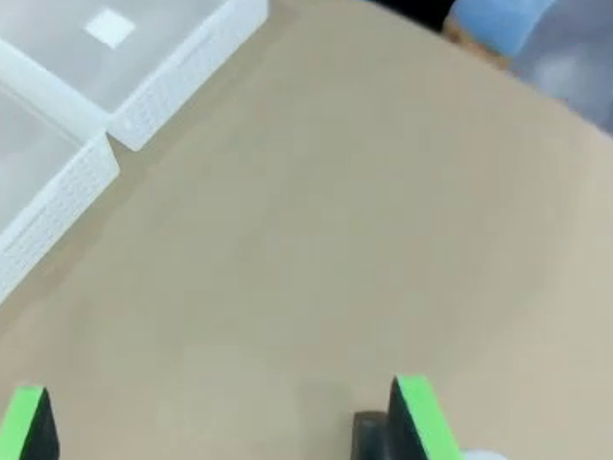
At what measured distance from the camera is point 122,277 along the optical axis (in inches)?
19.35

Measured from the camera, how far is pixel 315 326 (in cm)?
46.9

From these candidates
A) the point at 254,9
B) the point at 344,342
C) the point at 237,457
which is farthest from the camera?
the point at 254,9

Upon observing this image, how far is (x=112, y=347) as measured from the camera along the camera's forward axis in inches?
18.47

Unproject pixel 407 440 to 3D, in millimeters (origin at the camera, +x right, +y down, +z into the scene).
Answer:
(22, 43, 123)

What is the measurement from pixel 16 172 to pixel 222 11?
0.243m

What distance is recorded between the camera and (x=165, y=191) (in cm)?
52.1

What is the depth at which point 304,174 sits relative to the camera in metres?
0.520

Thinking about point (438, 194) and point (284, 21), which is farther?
point (284, 21)

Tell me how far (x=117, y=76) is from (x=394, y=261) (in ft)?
1.039

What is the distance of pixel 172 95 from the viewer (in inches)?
20.68

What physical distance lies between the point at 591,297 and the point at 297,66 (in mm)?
328

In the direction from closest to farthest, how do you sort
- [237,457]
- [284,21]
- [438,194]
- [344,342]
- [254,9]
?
[237,457]
[344,342]
[438,194]
[254,9]
[284,21]

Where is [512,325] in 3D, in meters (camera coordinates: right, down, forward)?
(0.160, 0.072, 0.460)

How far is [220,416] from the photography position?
44.5cm

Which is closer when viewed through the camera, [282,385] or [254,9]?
[282,385]

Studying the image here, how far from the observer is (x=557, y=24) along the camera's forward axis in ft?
5.647

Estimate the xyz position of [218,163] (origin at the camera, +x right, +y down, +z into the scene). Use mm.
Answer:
(-74, -57, 528)

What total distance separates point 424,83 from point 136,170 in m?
0.270

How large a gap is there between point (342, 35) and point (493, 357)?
0.323 m

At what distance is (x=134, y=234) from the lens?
50.7 centimetres

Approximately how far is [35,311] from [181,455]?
174mm

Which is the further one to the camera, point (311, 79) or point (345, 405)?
point (311, 79)
